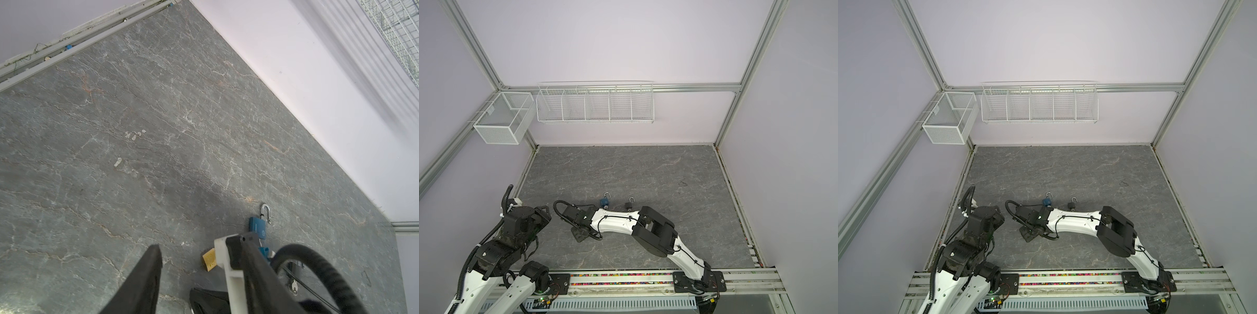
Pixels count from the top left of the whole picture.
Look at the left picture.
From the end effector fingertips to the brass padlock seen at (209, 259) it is 22.6 cm.
